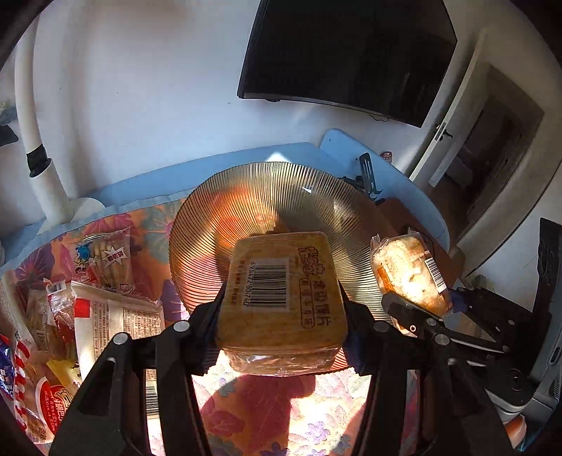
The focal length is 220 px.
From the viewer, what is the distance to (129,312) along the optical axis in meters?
0.146

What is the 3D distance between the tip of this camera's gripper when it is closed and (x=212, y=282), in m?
0.120

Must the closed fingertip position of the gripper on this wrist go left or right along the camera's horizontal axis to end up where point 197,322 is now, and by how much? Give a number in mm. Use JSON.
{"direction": "left", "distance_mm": 36}

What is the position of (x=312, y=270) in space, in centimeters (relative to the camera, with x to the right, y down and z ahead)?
(1.6, 2.0, 11.1)

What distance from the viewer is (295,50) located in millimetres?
238

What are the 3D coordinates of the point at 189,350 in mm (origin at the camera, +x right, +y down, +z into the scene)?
(-35, 45, 69)

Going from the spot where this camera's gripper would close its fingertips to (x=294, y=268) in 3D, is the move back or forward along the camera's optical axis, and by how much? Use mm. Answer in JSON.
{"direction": "back", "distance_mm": 19}

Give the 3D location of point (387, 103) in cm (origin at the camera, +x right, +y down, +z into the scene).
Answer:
(30.4, -36.7, 48.8)

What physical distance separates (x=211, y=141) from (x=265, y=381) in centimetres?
41.8

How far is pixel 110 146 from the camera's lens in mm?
257

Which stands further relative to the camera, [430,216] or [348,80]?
[430,216]

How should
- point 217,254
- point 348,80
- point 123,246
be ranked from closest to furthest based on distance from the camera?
point 123,246 < point 217,254 < point 348,80

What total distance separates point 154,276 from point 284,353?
0.207 metres

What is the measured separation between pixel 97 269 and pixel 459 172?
4.840 metres

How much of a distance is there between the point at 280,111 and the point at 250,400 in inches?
20.56

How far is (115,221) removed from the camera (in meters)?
0.231

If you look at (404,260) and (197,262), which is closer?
(404,260)

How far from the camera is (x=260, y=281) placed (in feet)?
0.345

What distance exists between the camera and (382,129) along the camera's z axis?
0.794 metres

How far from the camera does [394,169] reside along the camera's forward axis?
0.442 metres

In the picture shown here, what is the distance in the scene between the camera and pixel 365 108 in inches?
17.67

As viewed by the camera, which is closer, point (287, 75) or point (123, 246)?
point (123, 246)

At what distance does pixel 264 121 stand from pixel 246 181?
0.233m

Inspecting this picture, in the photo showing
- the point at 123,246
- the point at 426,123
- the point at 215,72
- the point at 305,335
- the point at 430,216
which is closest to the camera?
the point at 305,335

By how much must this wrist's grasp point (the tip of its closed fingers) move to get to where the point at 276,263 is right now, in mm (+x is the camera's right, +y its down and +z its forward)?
(-2, -18, -16)

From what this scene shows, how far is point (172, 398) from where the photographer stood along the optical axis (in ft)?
0.136

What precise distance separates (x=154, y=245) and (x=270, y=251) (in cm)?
19.9
